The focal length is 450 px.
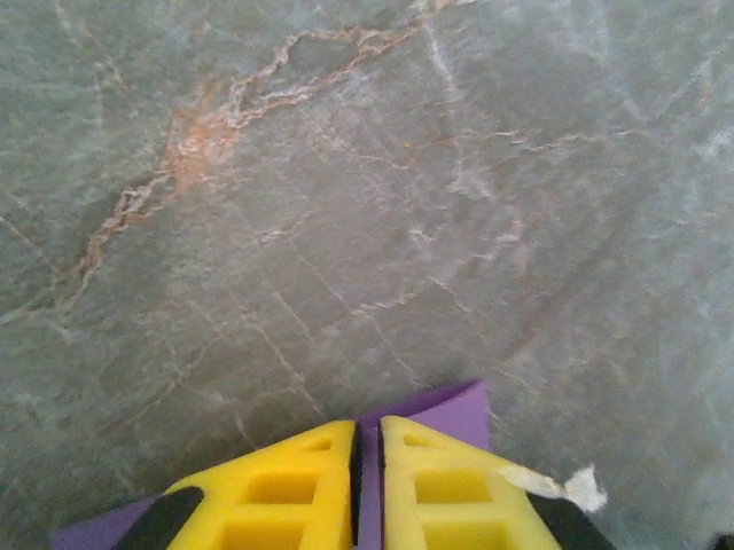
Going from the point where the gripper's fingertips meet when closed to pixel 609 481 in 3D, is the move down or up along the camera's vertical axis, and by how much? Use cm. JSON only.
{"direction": "down", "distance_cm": 3.8}

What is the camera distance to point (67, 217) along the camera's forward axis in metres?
0.072

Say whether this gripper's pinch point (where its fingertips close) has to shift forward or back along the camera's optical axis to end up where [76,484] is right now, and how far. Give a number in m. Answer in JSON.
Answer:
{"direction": "back", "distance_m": 0.018}

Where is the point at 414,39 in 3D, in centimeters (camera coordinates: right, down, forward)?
(1.2, -5.5, 10.5)

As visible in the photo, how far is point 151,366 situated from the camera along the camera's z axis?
0.080 metres

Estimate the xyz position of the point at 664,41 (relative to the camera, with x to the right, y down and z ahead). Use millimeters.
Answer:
(108, -84, 160)

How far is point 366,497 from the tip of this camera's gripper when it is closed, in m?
0.018

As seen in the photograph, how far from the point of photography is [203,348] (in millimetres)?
85

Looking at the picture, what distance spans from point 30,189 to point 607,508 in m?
0.191

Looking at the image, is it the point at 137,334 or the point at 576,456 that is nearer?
the point at 137,334

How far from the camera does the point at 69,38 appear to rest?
0.071 metres

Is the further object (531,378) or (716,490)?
(716,490)

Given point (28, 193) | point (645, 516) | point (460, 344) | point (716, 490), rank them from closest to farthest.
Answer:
point (28, 193) < point (460, 344) < point (645, 516) < point (716, 490)

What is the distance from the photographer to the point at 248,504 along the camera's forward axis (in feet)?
0.210

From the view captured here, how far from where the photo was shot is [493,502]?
0.198 ft

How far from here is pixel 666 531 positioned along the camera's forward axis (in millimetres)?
183

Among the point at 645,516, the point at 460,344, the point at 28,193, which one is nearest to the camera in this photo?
the point at 28,193

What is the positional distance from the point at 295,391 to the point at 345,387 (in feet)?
0.040

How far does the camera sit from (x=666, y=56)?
0.161 metres

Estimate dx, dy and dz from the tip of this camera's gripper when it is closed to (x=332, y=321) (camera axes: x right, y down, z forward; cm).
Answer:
(-0.8, -2.5, 0.5)

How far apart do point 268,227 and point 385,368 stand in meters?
0.043

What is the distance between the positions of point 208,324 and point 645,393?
0.532ft

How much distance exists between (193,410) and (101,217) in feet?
0.126

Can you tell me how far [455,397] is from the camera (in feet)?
0.375

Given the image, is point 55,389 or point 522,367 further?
point 522,367

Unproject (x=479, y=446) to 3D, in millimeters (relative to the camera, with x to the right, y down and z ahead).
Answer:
(32, 46, 121)
